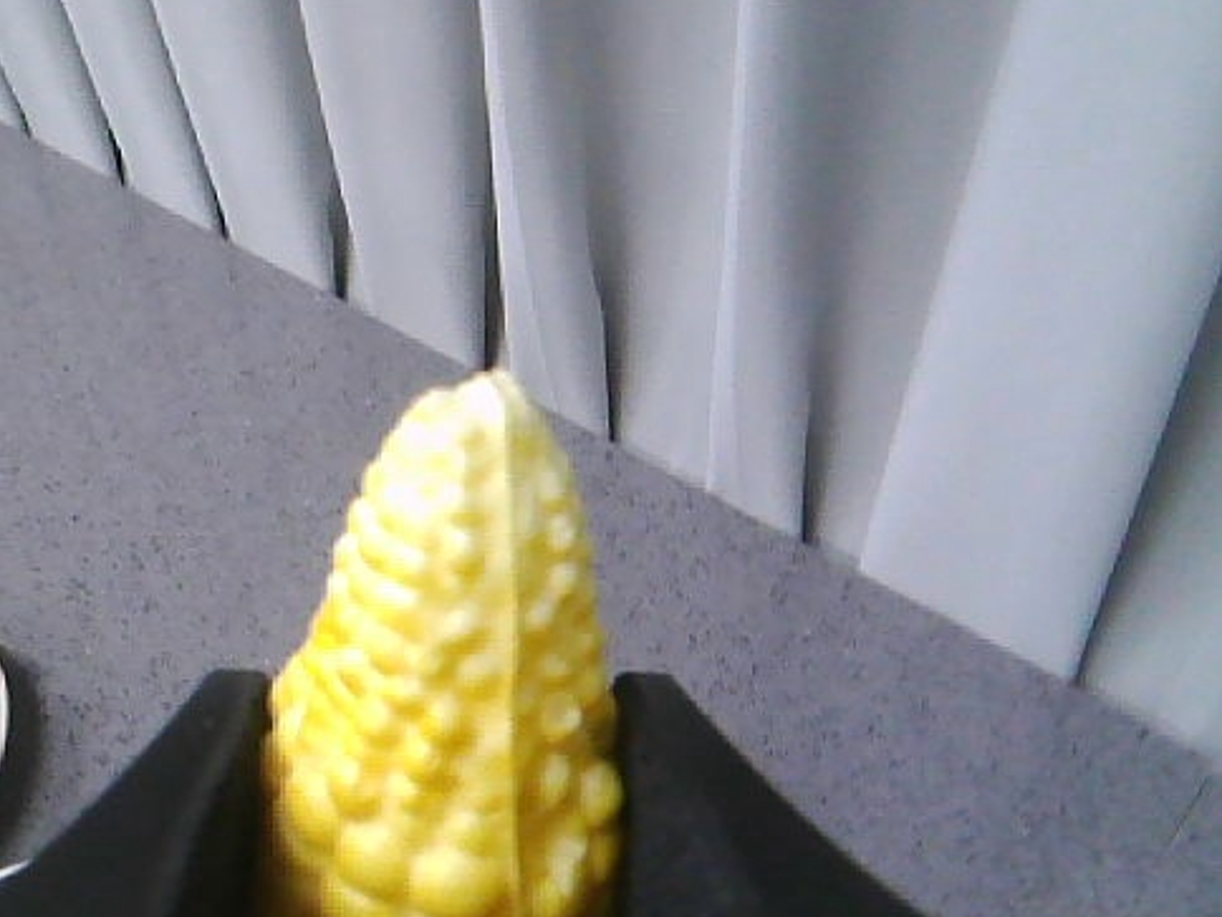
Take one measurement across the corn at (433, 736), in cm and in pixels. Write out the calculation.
True size ≈ 2.9 cm
Edge pixels: (271, 736), (612, 736)
Apparent size = 612 - 271 = 341 px
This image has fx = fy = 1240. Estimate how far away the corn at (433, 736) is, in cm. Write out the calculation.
Distance = focal length · true size / apparent size = 1240 · 2.9 / 341 = 10.5 cm
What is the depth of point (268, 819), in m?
0.106
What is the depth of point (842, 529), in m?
0.585
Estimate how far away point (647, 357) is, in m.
0.629
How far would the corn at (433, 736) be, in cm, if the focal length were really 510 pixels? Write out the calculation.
Distance = focal length · true size / apparent size = 510 · 2.9 / 341 = 4.3 cm
